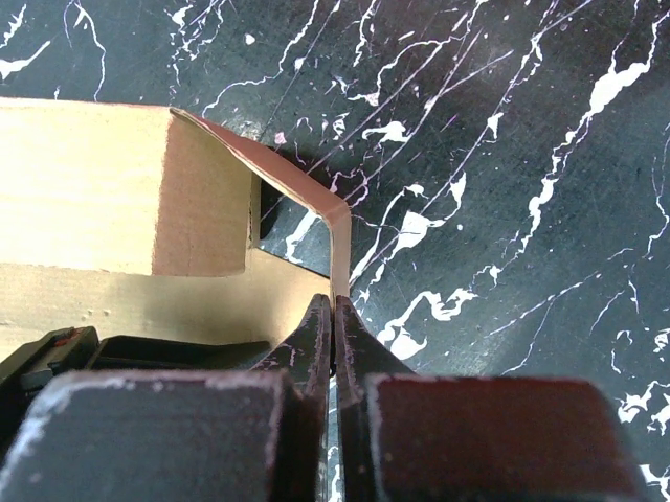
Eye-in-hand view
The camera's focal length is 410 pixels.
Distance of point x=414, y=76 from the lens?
0.191 metres

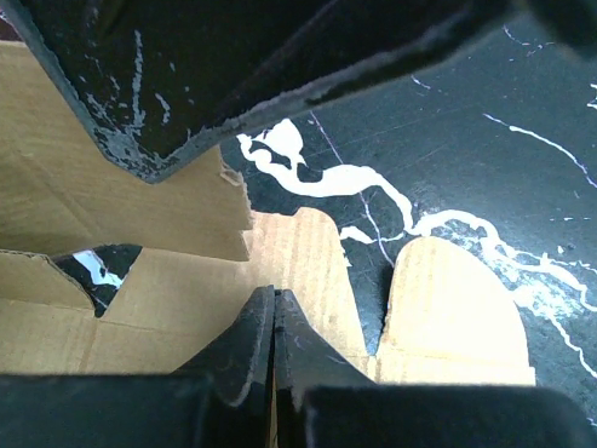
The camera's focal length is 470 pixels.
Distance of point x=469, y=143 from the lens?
0.174 metres

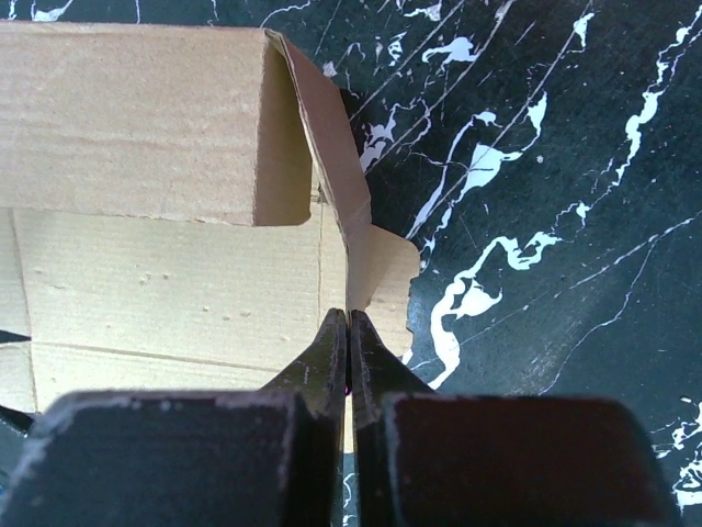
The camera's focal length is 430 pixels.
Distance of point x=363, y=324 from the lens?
0.128 metres

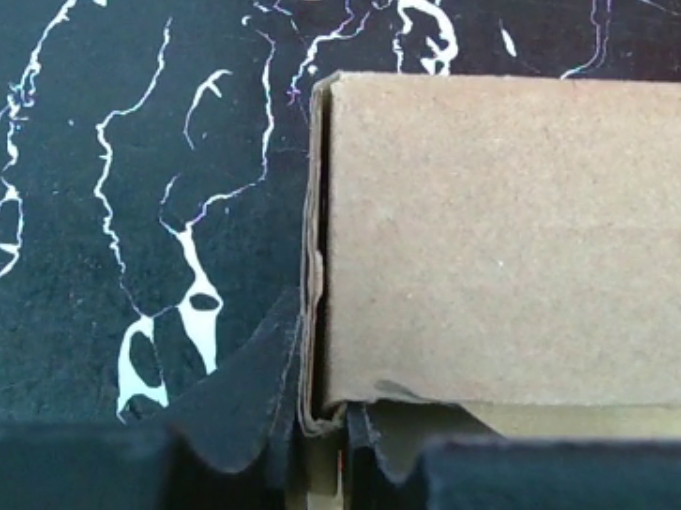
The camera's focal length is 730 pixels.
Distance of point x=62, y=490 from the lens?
0.038 metres

